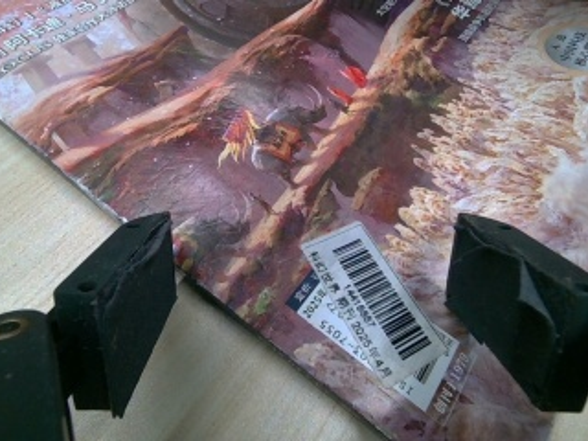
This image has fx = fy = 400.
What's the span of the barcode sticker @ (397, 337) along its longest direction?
1.6 in
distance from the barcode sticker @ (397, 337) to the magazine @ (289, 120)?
2.9 in
